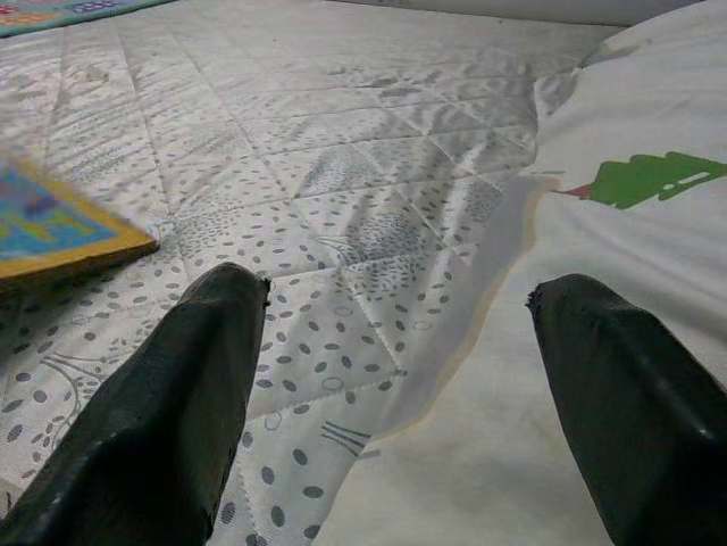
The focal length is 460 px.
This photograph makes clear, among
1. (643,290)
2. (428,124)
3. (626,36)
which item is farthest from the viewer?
(428,124)

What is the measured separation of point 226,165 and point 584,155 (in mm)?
343

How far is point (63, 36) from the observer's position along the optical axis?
0.885 meters

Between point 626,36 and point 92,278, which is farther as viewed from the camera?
point 626,36

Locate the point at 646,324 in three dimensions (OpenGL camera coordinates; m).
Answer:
(0.044, -0.009, -0.073)

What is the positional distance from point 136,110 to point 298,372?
18.26 inches

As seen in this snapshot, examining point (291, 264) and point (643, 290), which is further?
point (291, 264)

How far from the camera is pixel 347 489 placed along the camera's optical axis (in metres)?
0.171

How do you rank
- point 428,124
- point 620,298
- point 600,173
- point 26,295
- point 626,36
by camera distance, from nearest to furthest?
point 620,298 → point 600,173 → point 26,295 → point 626,36 → point 428,124

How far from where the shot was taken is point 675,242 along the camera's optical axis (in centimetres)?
13.8

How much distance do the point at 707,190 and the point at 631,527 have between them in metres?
0.124

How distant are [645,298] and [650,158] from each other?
2.97 inches

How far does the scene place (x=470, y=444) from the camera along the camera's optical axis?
0.140 meters

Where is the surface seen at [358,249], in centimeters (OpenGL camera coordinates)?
(-0.6, 1.4, -35.6)

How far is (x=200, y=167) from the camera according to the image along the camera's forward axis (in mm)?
448

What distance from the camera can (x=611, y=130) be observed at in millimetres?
216

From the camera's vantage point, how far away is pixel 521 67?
806mm

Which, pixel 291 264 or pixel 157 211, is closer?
pixel 291 264

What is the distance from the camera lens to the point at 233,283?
0.295 feet

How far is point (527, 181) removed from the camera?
23.7 cm

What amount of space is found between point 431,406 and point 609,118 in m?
0.171

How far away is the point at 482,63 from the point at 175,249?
69.3cm

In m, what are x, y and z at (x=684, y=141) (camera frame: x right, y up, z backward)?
(0.121, 0.048, -0.176)
